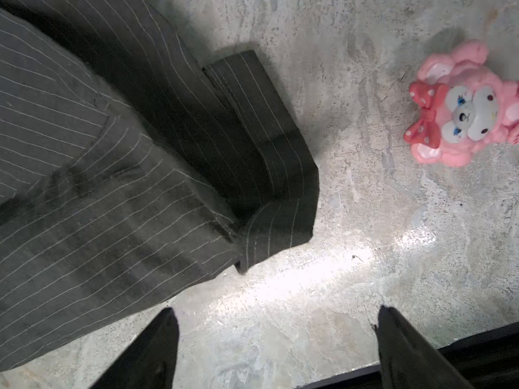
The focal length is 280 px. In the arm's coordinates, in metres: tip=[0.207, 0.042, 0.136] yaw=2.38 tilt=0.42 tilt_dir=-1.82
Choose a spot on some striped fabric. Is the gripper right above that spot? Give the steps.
Striped fabric: at (83, 171)
Going straight down, the gripper lands at: (303, 212)
Gap right in the picture ≈ -0.185 m
Gap up in the picture ≈ 0.029 m
Picture right, in the arm's axes = (cos(yaw), sin(yaw)) = (cos(2.38), sin(2.38)) = (-0.724, 0.690)
Picture up, in the arm's axes = (-sin(yaw), cos(yaw)) = (-0.690, -0.724)
Move = gap right × picture right + gap up × picture up = -0.185 × (-0.724, 0.690) + 0.029 × (-0.690, -0.724) = (0.114, -0.149) m
New position = tip + move = (0.207, 0.042) + (0.114, -0.149) = (0.321, -0.107) m
Length of the move = √(0.114² + (-0.149)²) = 0.188 m
Lined up (within 0.02 m)? 0.188 ≥ 0.02, so no
